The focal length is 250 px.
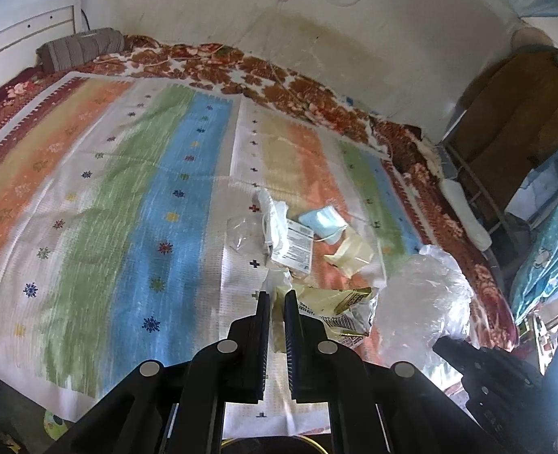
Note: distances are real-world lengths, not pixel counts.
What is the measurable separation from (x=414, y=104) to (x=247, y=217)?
1.196 meters

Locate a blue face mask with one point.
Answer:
(323, 223)

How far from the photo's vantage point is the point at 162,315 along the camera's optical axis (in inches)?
10.98

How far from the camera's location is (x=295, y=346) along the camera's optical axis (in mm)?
78

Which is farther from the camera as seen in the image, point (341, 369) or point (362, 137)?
point (362, 137)

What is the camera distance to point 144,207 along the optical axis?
36.3 centimetres

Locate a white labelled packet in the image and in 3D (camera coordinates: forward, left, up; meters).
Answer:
(297, 247), at (0.414, -0.031, -0.035)

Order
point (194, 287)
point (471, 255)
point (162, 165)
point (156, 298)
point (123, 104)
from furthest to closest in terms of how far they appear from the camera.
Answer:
point (471, 255)
point (123, 104)
point (162, 165)
point (194, 287)
point (156, 298)

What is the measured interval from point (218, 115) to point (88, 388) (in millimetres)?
674

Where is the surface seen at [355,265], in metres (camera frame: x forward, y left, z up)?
(0.421, -0.135, -0.067)

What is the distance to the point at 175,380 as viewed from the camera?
0.062m

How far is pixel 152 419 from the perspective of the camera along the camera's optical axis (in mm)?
45

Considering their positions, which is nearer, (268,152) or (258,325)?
(258,325)

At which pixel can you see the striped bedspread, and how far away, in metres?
[118,199], 0.352 metres

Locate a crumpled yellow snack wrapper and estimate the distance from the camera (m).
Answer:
(333, 308), 0.133 m

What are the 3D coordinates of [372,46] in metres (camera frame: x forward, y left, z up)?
(0.871, -0.431, 0.840)

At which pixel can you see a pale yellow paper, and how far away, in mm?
(352, 253), 419 mm

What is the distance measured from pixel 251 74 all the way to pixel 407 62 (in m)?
0.764

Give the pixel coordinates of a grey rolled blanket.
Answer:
(82, 49)

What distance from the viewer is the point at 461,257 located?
723 mm

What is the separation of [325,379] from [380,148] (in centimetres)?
109.6

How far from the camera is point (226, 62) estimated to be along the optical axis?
2.887ft

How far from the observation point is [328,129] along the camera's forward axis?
0.890 m
